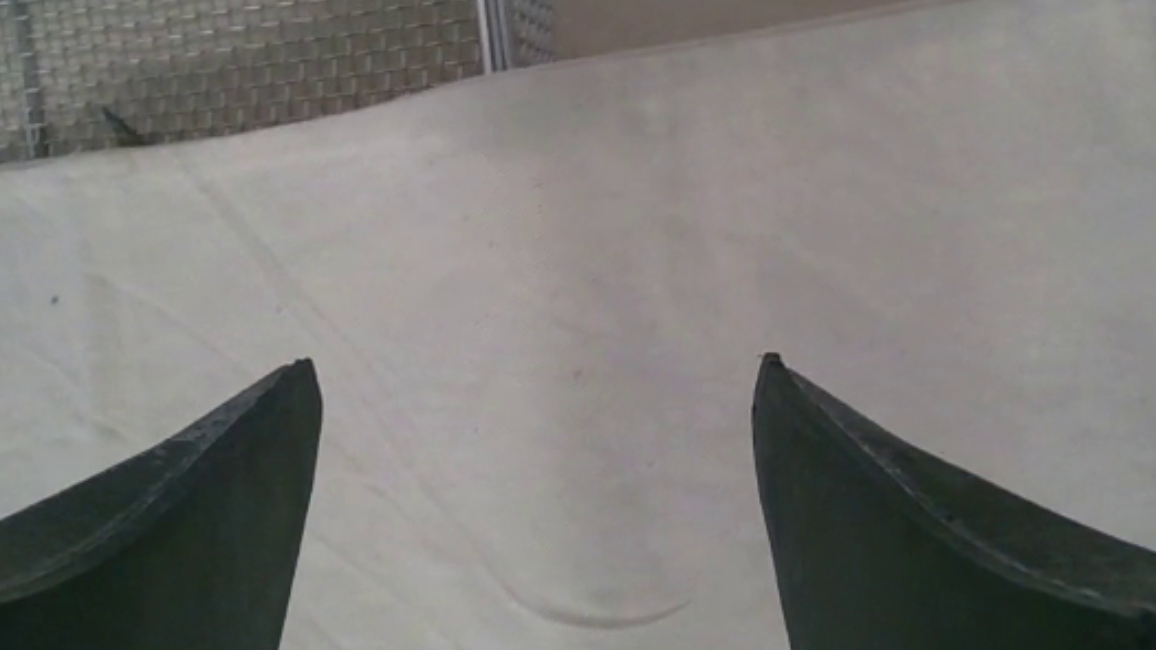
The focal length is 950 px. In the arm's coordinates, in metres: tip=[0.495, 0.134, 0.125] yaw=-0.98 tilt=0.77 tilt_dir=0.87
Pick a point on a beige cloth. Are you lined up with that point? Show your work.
Beige cloth: at (1069, 208)
Going straight down, the gripper lands at: (588, 329)
Gap right in the picture ≈ 0.101 m
Gap up in the picture ≈ 0.021 m
Picture right, in the arm's axes = (cos(yaw), sin(yaw)) = (cos(-0.98), sin(-0.98)) = (0.557, -0.830)
Picture up, in the arm's axes = (-sin(yaw), cos(yaw)) = (0.830, 0.557)
Move = gap right * picture right + gap up * picture up = 0.101 * (0.557, -0.830) + 0.021 * (0.830, 0.557) = (0.074, -0.072) m
Goal = tip + move = (0.495, 0.134) + (0.074, -0.072) = (0.569, 0.062) m
Distance to move = sqrt(0.074^2 + (-0.072)^2) = 0.103 m
Lined up (within 0.02 m)? 0.103 >= 0.02, so no
